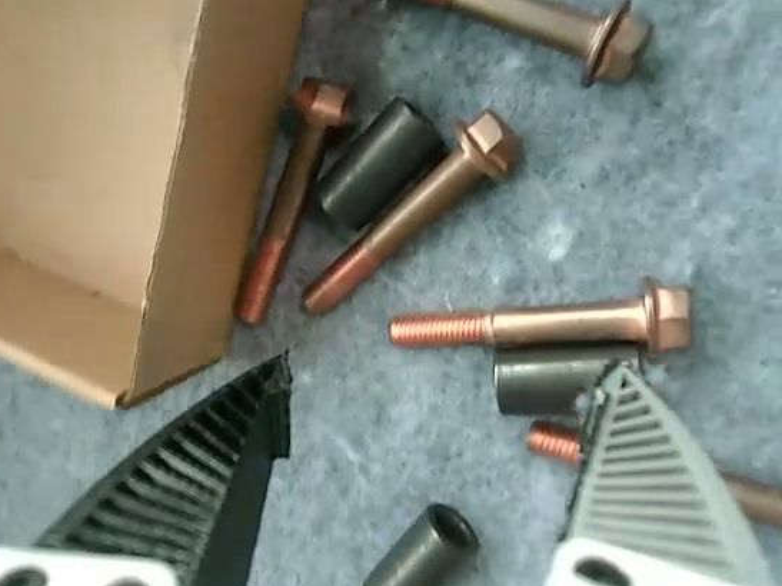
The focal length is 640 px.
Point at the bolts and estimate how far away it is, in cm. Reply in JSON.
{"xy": [539, 323], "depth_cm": 16.3}
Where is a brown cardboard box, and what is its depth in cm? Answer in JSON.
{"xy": [202, 189], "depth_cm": 16.4}
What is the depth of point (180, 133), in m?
0.15
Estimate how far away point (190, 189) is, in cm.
15.9
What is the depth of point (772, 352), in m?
0.15
